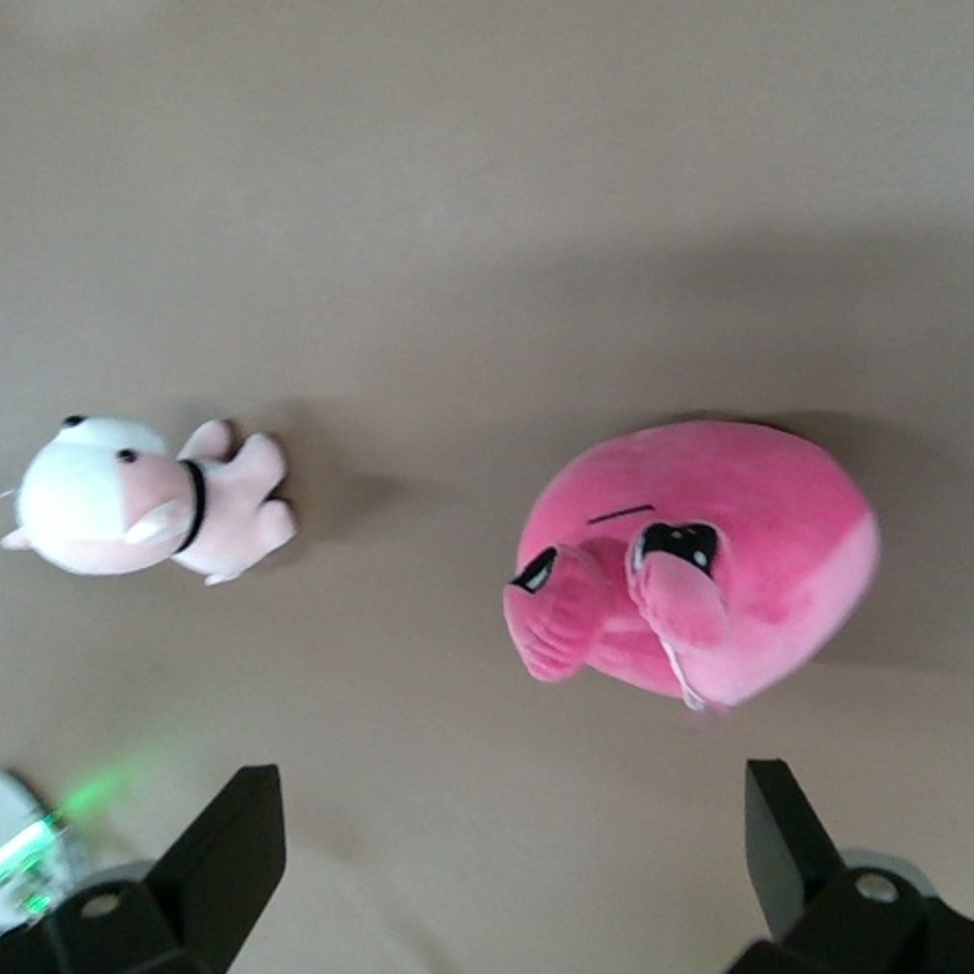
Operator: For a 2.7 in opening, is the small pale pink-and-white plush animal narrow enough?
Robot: No.
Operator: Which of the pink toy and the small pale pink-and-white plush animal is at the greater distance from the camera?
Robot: small pale pink-and-white plush animal
